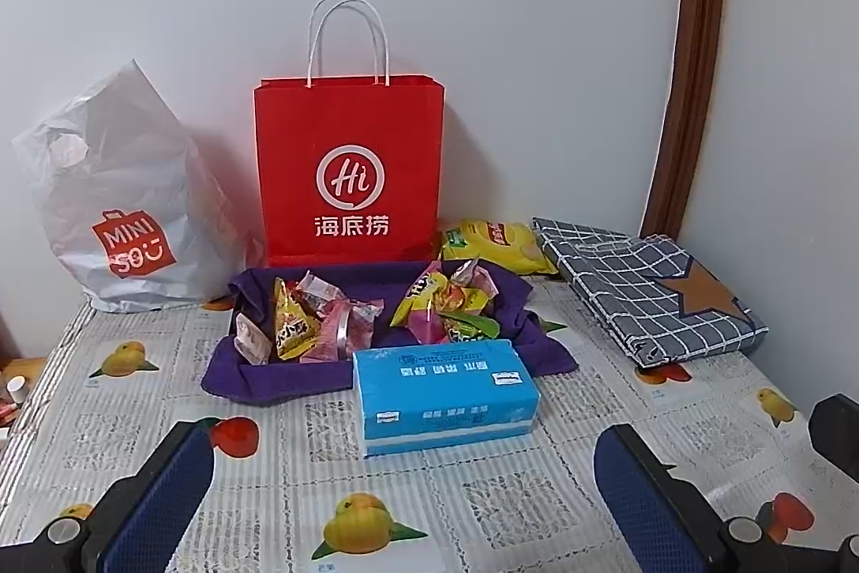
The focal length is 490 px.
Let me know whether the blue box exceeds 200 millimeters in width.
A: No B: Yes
A
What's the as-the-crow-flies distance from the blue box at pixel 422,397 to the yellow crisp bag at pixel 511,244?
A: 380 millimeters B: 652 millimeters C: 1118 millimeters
A
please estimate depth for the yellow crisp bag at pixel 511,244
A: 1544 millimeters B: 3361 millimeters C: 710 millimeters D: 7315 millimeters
C
